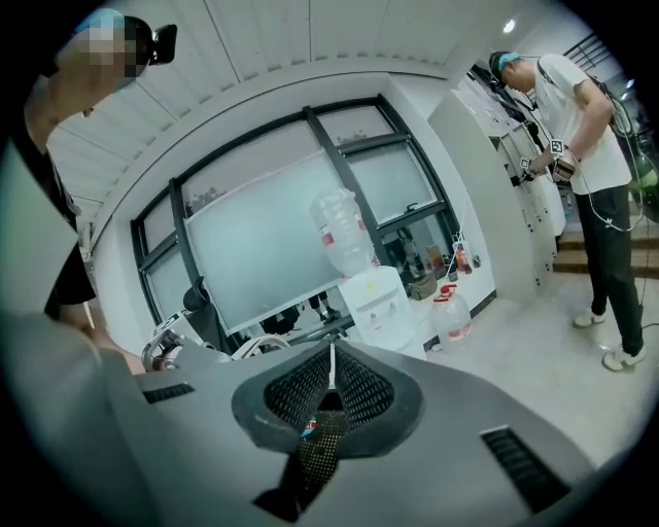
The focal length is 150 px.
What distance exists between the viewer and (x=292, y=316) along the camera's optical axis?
4.602 feet

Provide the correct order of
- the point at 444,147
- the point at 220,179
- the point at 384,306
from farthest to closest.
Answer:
the point at 220,179 > the point at 444,147 > the point at 384,306

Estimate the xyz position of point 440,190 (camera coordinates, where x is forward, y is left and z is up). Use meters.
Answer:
(1.360, -1.138, 0.771)

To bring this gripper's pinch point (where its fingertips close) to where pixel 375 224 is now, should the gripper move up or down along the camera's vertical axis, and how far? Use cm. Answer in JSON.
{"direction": "up", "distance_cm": 39.6}

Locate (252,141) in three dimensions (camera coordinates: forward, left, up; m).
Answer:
(1.321, 0.863, 1.330)

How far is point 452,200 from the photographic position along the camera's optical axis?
129.3cm

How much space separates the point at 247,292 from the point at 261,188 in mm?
1004

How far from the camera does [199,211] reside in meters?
1.287

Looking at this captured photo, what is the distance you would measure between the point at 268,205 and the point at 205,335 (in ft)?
3.813

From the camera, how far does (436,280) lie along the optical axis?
125.1cm

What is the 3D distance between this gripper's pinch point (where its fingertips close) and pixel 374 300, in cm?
67.7

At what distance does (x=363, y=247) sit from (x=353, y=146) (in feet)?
3.807

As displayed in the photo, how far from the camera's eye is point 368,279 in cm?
74.7

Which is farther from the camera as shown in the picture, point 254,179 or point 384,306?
point 254,179

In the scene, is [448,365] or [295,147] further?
[295,147]

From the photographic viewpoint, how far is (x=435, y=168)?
1304mm

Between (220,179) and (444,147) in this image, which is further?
(220,179)

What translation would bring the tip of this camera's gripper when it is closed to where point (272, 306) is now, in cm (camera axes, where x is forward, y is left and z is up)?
(126.5, 55.2, -34.4)

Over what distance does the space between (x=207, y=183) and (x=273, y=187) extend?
0.800m

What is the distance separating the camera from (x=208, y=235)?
4.276 feet

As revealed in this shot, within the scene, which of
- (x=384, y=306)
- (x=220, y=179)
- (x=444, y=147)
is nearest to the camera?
(x=384, y=306)

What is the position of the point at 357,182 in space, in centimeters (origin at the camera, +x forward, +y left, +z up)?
(130.1, -23.0, 73.3)

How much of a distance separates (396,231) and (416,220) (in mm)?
218

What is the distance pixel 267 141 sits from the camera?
1335 mm

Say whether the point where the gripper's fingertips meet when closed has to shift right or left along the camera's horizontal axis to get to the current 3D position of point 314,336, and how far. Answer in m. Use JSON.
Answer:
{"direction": "left", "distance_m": 0.158}

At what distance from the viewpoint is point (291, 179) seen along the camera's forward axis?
1358mm

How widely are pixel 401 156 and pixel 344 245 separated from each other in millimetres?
1419
